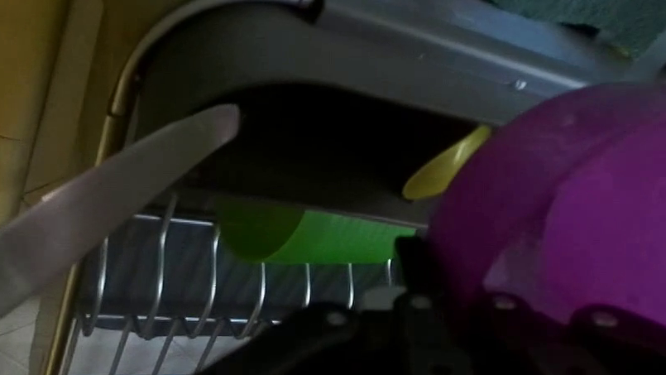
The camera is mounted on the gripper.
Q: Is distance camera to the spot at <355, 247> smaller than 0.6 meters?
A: Yes.
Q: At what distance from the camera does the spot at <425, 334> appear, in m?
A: The spot at <425, 334> sits about 0.110 meters away.
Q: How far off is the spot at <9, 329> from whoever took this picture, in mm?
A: Looks like 439 millimeters.
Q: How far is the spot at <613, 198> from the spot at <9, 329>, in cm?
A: About 42.7 centimeters apart.
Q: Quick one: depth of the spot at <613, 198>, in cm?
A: Around 17.6 centimeters.
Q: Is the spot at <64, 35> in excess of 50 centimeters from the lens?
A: No.
